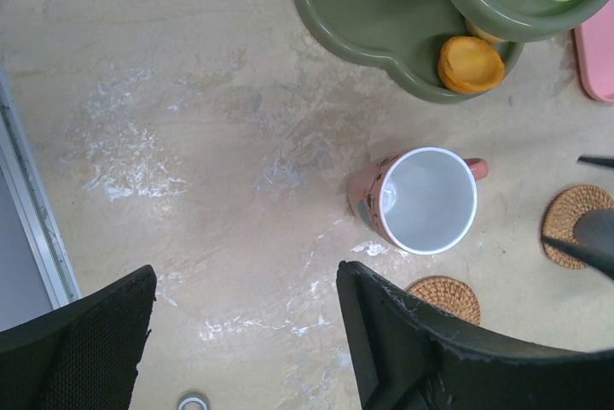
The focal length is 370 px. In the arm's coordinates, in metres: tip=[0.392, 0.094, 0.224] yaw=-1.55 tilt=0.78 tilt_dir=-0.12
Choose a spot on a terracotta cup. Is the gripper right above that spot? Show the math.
Terracotta cup: at (413, 192)
Going straight down, the gripper lands at: (232, 221)
Offset right in the image ≈ 0.172 m
Offset up in the image ≈ 0.029 m
Image right, in the arm's axes = (cos(yaw), sin(yaw)) = (cos(-1.55), sin(-1.55)) = (0.021, -1.000)
Image up, in the arm's axes = (-sin(yaw), cos(yaw)) = (1.000, 0.021)
Move = offset right × image right + offset up × image up = 0.172 × (0.021, -1.000) + 0.029 × (1.000, 0.021) = (0.033, -0.171) m
New position = tip + move = (0.392, 0.094) + (0.033, -0.171) = (0.425, -0.077) m
Distance to move = √(0.033² + (-0.171)²) = 0.174 m
Lined up (within 0.02 m)? 0.174 ≥ 0.02, so no
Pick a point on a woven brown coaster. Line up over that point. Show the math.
Woven brown coaster: at (445, 292)
Going straight down, the gripper lands at: (232, 221)
Offset right in the image ≈ 0.229 m
Offset up in the image ≈ -0.078 m
Image right, in the arm's axes = (cos(yaw), sin(yaw)) = (cos(-1.55), sin(-1.55)) = (0.021, -1.000)
Image up, in the arm's axes = (-sin(yaw), cos(yaw)) = (1.000, 0.021)
Move = offset right × image right + offset up × image up = 0.229 × (0.021, -1.000) + (-0.078) × (1.000, 0.021) = (-0.073, -0.231) m
New position = tip + move = (0.392, 0.094) + (-0.073, -0.231) = (0.319, -0.137) m
Distance to move = √((-0.073)² + (-0.231)²) = 0.242 m
Lined up already (within 0.02 m)? 0.242 ≥ 0.02, so no
